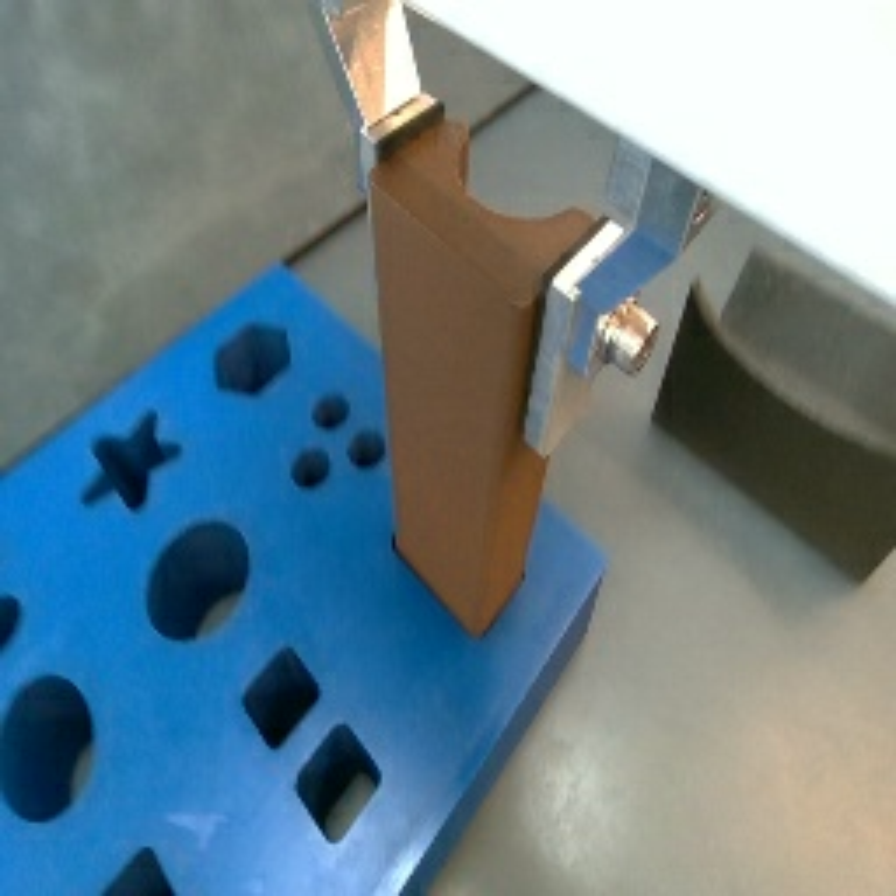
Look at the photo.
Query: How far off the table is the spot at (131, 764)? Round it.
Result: Its height is 0.05m.
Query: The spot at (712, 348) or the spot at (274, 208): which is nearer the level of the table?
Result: It's the spot at (274, 208).
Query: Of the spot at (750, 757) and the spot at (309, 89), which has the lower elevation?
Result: The spot at (750, 757) is lower.
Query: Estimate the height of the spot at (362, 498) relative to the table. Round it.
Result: It's 0.05m up.
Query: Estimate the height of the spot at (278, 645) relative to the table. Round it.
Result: Its height is 0.05m.
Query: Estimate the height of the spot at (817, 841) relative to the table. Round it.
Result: It's 0.00m up.
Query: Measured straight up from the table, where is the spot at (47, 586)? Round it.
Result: Its height is 0.05m.
